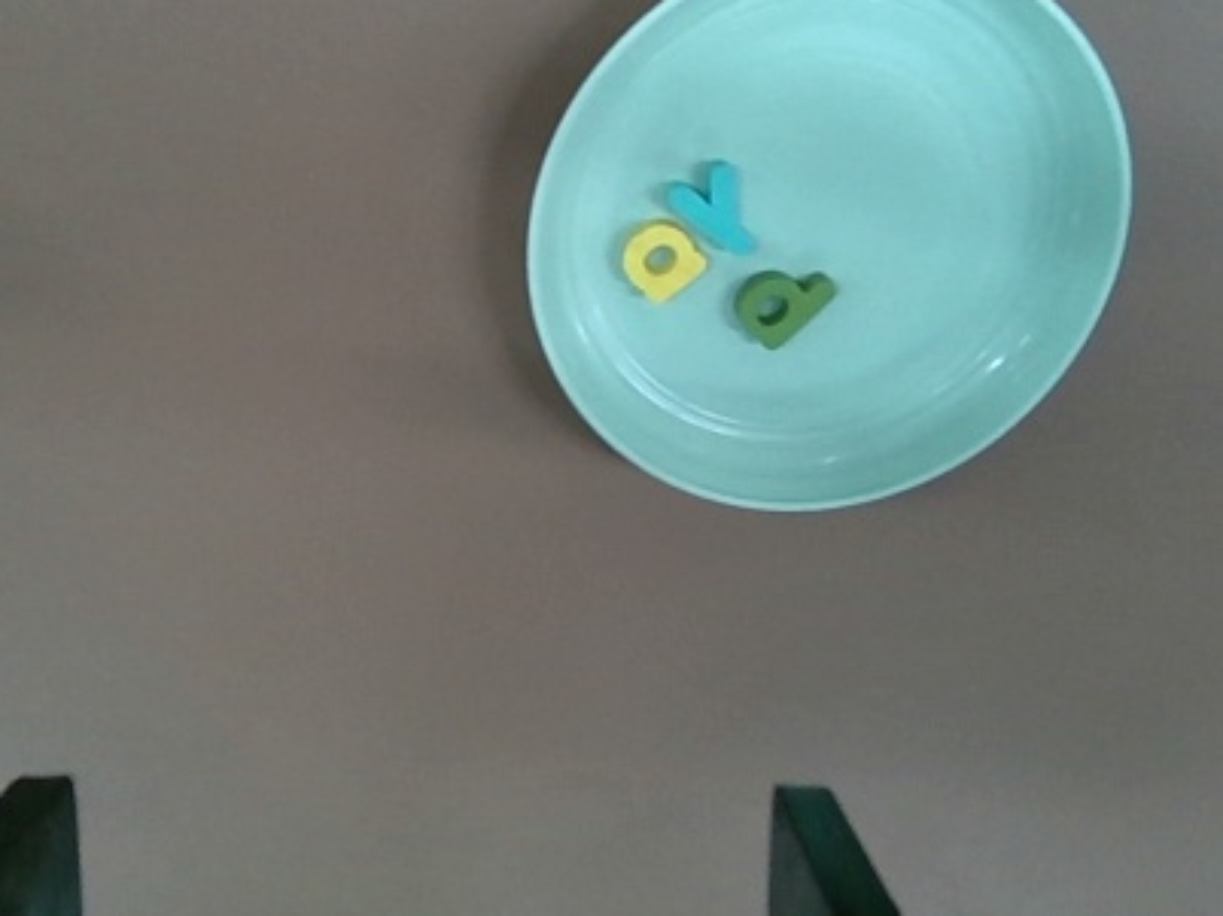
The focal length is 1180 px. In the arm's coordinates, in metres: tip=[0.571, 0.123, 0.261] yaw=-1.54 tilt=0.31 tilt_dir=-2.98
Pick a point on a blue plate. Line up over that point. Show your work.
Blue plate: pixel (908, 104)
Spot straight below the gripper: (441, 242)
Gap right in the image ~ 0.154 m
Gap up in the image ~ 0.046 m
Image right, in the arm's axes = (cos(yaw), sin(yaw)) = (cos(-1.54), sin(-1.54)) = (0.031, -1.000)
Image up, in the arm's axes = (-sin(yaw), cos(yaw)) = (1.000, 0.031)
Move = gap right * image right + gap up * image up = 0.154 * (0.031, -1.000) + 0.046 * (1.000, 0.031) = (0.051, -0.153) m
Target = tip + move = (0.571, 0.123) + (0.051, -0.153) = (0.622, -0.030) m
Distance to move = sqrt(0.051**2 + (-0.153)**2) = 0.161 m
Lined up already (within 0.02 m)? 0.161 >= 0.02, so no
